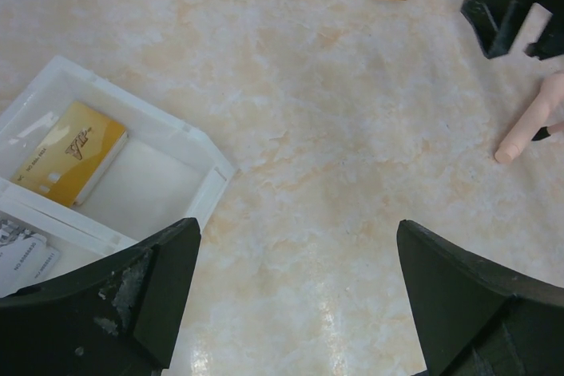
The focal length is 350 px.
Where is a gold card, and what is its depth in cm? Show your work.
Pixel: (84, 140)
Edge pixels: (46, 137), (98, 176)
Span in pixels = sqrt((98 - 46)^2 + (176 - 137)^2) = 65 px
Physical span: about 5.8 cm
Depth = focal length * physical span / span in pixels = 350 * 5.8 / 65 = 31.2 cm
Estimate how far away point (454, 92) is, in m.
0.541
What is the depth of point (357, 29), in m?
0.511
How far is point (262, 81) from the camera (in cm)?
43.8
